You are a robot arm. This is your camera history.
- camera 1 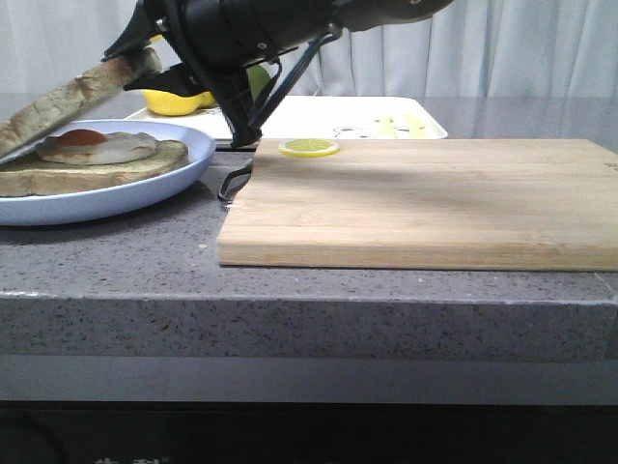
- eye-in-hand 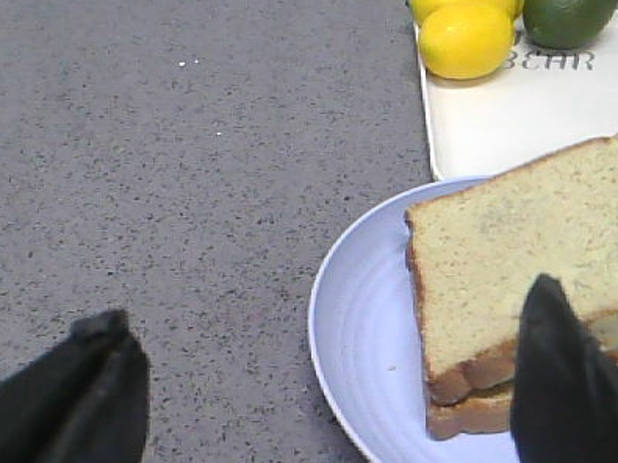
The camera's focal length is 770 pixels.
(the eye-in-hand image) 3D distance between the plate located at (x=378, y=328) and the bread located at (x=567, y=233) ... 10.4 cm.
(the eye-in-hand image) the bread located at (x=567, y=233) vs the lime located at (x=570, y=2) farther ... The lime.
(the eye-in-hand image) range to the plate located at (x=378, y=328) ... 38.3 cm.
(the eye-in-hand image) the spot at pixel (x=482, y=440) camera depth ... 33.9 cm.
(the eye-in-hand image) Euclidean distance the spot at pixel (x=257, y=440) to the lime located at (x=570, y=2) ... 41.4 cm.
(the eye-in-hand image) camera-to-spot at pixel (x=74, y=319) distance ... 39.8 cm.
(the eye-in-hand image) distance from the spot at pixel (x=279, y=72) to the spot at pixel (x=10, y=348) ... 29.8 cm.
